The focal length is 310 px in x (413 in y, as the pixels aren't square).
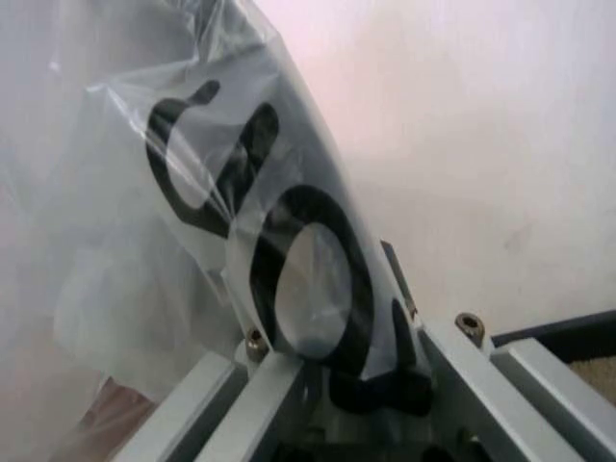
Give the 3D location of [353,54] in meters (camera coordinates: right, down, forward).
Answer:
(0.048, -0.132, 0.309)

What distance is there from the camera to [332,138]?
0.34 metres

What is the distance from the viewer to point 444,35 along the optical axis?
0.30 metres

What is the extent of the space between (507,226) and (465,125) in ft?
0.36

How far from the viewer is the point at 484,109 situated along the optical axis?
31.8 centimetres

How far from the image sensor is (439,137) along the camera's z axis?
13.01 inches

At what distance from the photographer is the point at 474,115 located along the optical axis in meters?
0.32

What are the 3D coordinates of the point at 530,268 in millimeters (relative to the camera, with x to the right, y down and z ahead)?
(271, 32, 374)

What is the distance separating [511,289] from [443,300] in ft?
0.27

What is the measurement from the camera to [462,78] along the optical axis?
0.31 m

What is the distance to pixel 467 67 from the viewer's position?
0.31m

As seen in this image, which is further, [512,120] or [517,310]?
[517,310]

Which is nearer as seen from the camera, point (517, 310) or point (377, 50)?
point (377, 50)

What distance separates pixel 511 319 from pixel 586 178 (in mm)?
148

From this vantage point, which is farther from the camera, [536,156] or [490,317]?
[490,317]

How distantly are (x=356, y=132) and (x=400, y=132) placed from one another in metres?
0.05

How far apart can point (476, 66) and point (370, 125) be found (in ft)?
0.36

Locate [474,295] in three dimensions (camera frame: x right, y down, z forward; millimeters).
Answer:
(214, 60, 392)

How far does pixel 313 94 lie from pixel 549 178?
0.26 meters

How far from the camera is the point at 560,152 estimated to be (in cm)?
32.6

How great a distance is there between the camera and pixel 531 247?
36.5cm
